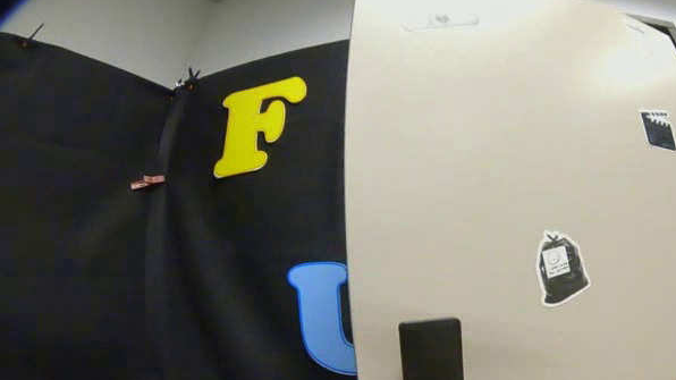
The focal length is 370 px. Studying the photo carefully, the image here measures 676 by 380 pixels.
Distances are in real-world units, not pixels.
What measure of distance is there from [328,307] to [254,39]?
1029 millimetres

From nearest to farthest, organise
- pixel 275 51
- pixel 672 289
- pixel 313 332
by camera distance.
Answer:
pixel 672 289 → pixel 313 332 → pixel 275 51

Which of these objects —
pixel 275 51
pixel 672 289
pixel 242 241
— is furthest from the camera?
pixel 275 51

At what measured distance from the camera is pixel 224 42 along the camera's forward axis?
1.243 m

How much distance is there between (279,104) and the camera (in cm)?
98.8

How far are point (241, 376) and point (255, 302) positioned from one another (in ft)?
0.732

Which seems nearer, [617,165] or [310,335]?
[617,165]

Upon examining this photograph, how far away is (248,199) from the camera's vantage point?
3.084 feet

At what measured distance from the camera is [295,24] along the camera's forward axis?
113.9 centimetres

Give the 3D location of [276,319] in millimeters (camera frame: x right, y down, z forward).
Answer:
(-158, 334, 823)

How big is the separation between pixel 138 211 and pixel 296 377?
0.707 metres

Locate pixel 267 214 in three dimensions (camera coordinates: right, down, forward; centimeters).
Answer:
(-17.5, 6.2, 90.7)

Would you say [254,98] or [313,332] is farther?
[254,98]

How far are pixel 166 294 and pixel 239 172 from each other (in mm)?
431

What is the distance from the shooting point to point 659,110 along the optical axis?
23.6cm

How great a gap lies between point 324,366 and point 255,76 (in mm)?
926

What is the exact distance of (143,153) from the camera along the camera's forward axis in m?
1.074

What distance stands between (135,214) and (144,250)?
0.395 ft

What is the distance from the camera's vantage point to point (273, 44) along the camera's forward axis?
1129 mm

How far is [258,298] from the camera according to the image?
2.809 ft

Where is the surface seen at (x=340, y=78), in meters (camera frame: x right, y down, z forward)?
(-0.010, -0.336, 0.946)

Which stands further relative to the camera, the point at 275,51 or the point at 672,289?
the point at 275,51

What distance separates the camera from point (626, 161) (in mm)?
226
